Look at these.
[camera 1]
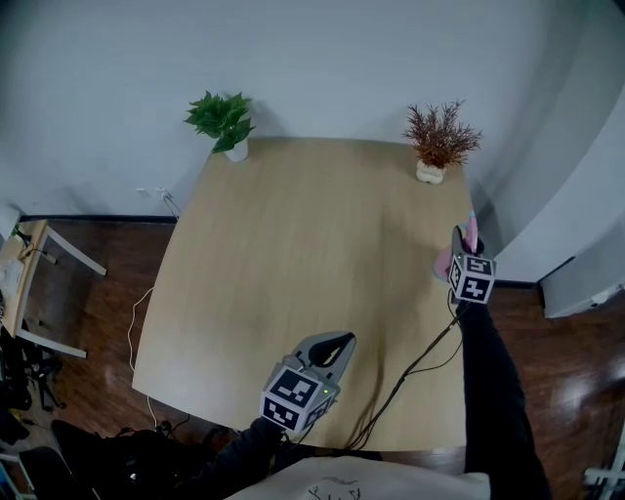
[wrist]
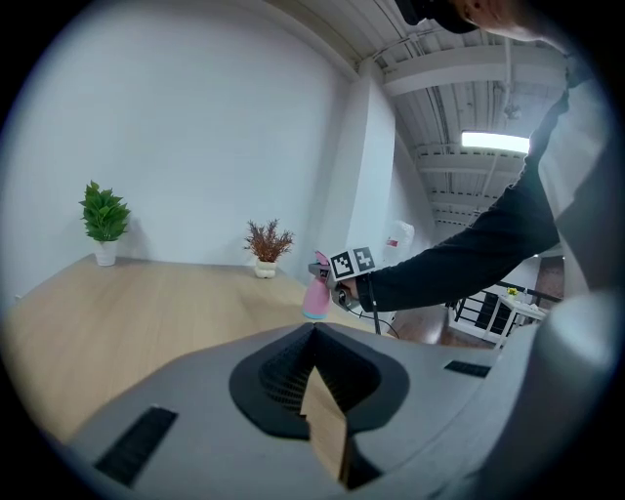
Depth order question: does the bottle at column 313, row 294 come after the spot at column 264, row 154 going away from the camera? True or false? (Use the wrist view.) False
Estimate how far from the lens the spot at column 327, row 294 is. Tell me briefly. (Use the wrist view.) Approximately 0.435 meters.
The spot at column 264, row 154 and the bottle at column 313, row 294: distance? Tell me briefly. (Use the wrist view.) Looks like 0.819 meters.
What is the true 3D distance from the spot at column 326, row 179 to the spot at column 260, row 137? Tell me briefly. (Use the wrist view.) Approximately 0.562 meters.
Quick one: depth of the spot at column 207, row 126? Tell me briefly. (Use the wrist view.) Approximately 0.526 meters.
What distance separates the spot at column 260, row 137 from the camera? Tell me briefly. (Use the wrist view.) The spot at column 260, row 137 sits about 0.714 meters away.
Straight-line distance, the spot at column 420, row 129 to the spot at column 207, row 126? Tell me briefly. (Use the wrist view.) The distance is about 4.577 meters.
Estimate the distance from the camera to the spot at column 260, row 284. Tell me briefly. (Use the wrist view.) It's about 0.626 meters away.
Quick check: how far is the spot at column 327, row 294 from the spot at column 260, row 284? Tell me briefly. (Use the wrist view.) That's roughly 0.342 meters.
